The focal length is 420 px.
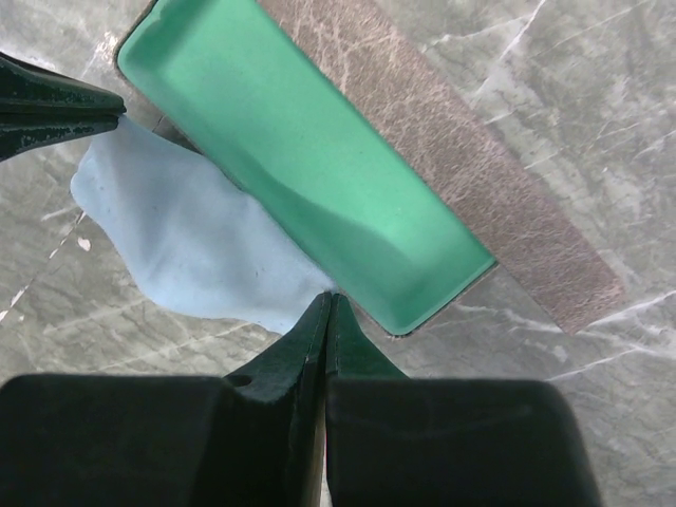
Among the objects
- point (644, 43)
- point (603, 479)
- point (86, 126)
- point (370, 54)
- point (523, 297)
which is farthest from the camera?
point (603, 479)

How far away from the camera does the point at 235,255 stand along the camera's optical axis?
16.5 centimetres

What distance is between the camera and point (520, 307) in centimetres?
18.5

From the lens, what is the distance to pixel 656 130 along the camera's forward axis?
15.8 centimetres

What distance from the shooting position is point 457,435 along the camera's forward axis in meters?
0.031

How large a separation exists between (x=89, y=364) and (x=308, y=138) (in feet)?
0.559

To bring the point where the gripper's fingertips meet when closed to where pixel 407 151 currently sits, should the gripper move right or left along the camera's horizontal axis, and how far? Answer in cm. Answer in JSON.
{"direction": "right", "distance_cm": 1.9}

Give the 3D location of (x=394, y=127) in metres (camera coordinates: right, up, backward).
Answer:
(0.010, 0.026, -0.089)

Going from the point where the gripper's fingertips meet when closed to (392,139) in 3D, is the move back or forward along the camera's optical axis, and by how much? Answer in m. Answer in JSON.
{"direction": "back", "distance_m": 0.059}

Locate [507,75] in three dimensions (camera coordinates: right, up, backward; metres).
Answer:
(0.062, 0.067, -0.158)

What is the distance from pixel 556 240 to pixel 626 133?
101 millimetres

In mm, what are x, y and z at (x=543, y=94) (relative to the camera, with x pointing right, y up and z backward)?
(76, 60, -158)

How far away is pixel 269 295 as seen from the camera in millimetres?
166

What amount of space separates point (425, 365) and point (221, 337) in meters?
0.101

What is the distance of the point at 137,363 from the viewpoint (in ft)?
0.714

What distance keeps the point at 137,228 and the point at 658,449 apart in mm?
257

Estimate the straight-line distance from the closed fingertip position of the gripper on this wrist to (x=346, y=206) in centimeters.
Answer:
4.8

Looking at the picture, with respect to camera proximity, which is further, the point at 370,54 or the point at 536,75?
the point at 536,75

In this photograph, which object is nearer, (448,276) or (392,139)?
(392,139)

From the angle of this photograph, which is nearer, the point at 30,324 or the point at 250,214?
the point at 250,214

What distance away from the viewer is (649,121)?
6.18 inches

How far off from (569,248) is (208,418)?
86mm

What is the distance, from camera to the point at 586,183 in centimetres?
16.6

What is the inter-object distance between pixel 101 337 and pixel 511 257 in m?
0.209

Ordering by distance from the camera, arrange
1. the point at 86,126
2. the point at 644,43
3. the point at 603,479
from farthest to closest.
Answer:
the point at 603,479, the point at 644,43, the point at 86,126

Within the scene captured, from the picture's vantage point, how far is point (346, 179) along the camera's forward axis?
17.4 centimetres

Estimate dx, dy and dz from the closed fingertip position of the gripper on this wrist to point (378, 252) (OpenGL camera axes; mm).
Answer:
(20, 18, -33)
